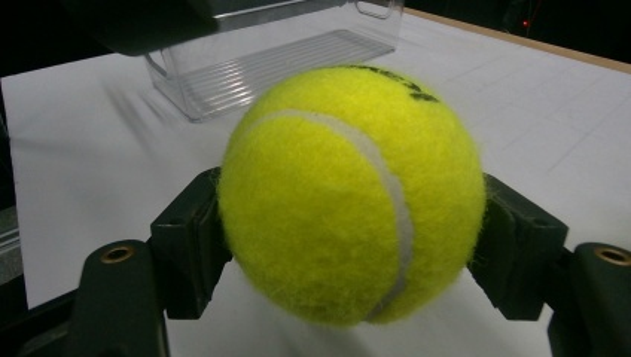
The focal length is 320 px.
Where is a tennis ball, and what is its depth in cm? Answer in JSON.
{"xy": [351, 189], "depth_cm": 4.9}
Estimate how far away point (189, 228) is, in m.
0.068
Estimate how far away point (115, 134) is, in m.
0.234
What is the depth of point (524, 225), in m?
0.070
